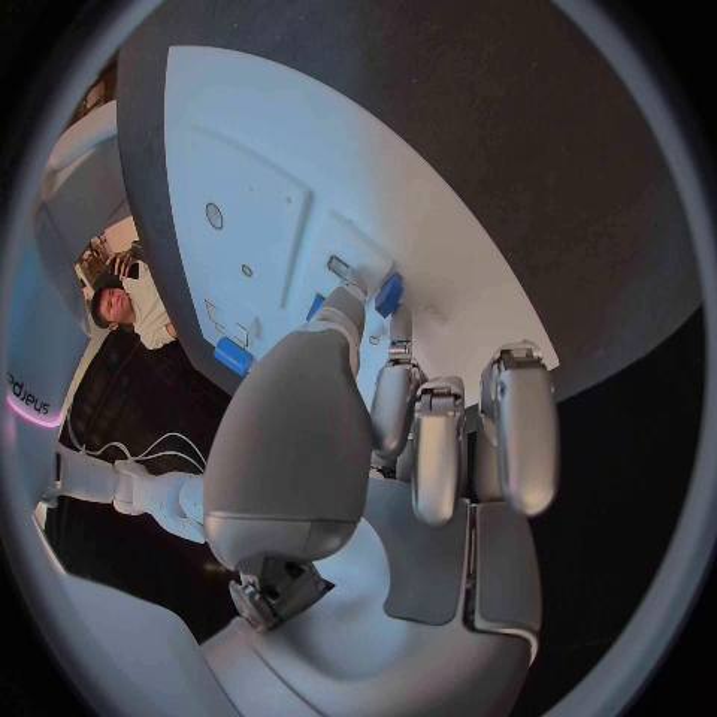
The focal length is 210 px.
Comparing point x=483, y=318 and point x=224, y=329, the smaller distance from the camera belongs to point x=483, y=318.
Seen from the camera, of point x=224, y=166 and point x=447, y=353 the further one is point x=447, y=353.
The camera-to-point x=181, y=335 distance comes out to 43.3 centimetres.
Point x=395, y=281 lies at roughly 12.9 centimetres from the camera.
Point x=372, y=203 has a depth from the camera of 10.9 centimetres.
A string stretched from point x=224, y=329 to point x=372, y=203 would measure 25.8 centimetres.
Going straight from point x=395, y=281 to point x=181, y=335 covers 60.6 centimetres.
